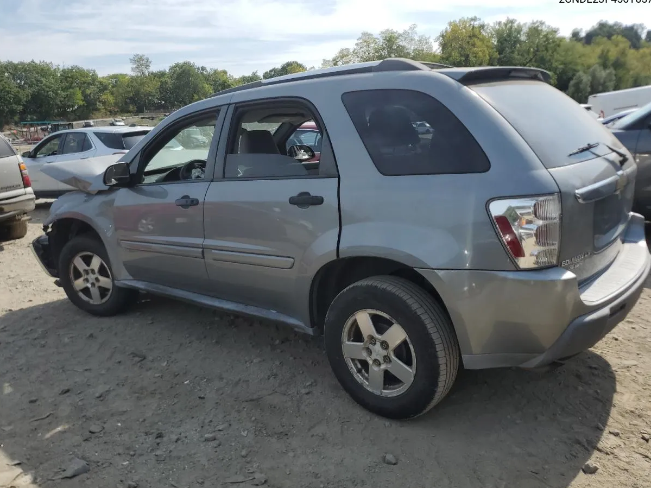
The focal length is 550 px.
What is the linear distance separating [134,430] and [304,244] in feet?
4.60

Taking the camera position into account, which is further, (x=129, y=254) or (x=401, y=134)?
(x=129, y=254)

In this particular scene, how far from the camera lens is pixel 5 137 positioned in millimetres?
8034

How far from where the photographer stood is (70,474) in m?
2.72

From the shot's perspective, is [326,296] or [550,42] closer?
[326,296]

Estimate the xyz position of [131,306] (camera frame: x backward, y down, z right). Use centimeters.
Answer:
(-487, 55, -171)

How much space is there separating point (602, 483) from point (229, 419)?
190 centimetres

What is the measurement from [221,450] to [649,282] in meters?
4.00

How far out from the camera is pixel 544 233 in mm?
2412

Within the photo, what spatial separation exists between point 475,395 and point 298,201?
1509 millimetres

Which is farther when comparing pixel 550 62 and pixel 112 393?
pixel 550 62

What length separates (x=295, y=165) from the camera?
3347 mm

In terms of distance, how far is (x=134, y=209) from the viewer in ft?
13.8

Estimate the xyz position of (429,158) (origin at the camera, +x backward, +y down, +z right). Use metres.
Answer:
(-2.71, -0.42, 0.51)

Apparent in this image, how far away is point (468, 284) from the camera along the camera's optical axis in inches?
99.6

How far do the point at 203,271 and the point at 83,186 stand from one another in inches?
59.4

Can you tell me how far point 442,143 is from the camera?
2.68 m

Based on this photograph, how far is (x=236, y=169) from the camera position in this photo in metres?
3.62

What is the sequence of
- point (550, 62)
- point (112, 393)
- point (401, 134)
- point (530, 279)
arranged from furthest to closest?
point (550, 62), point (112, 393), point (401, 134), point (530, 279)

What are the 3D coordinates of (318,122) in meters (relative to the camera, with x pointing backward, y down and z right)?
(-3.19, -0.70, -0.04)

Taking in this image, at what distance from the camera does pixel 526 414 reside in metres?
2.97

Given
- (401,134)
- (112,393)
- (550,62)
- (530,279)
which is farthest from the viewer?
(550,62)

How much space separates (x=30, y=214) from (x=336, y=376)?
32.2 ft
